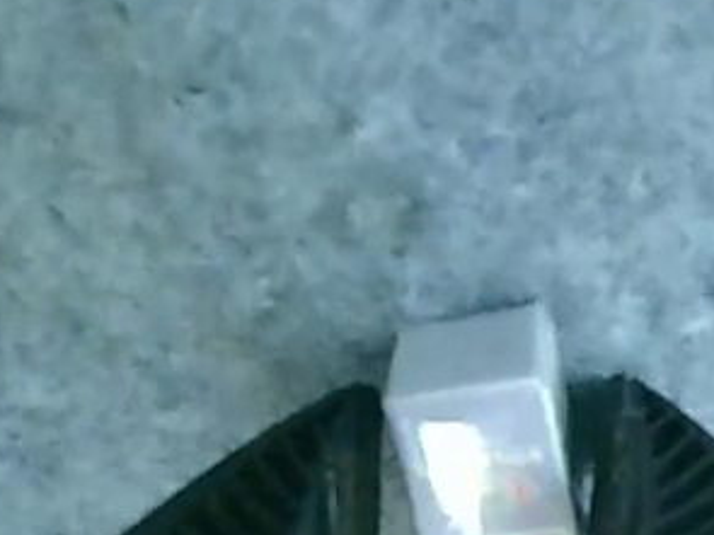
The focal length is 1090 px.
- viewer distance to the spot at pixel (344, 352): 11.8 cm
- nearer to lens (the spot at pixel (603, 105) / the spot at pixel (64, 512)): The spot at pixel (603, 105)
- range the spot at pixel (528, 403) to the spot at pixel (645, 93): 3.1 cm
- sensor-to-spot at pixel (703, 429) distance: 10.9 cm
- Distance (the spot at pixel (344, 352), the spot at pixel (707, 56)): 4.8 cm
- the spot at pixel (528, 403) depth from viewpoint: 10.0 cm
